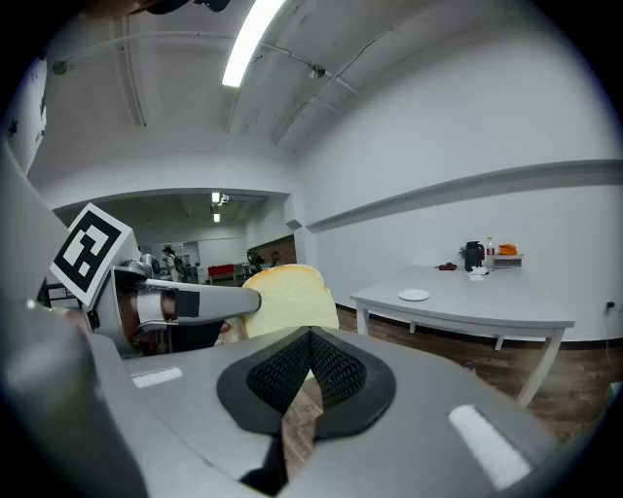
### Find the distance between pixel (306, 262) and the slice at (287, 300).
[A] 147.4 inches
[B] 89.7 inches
B

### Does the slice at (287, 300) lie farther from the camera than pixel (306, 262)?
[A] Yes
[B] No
B

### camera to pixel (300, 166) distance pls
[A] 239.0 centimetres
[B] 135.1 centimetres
A

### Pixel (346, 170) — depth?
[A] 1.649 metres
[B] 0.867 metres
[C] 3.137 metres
A

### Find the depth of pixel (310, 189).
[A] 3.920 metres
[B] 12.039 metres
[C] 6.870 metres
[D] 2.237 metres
D

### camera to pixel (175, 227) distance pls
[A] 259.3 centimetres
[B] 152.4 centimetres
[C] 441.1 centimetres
C

